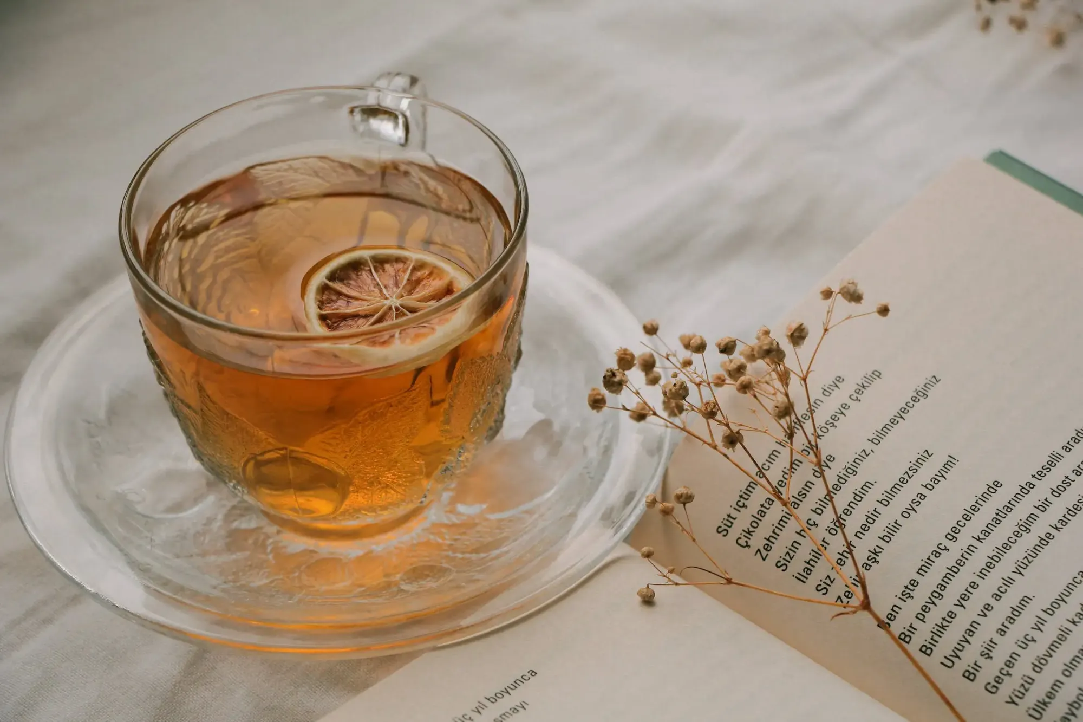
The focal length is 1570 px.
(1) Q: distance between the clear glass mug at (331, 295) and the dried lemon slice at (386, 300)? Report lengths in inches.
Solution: ~0.5 in
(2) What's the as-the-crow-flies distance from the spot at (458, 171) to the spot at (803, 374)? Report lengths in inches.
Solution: ~3.5 in
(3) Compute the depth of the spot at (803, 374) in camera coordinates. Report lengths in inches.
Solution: ~14.0 in
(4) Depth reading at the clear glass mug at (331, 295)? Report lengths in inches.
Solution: ~13.2 in
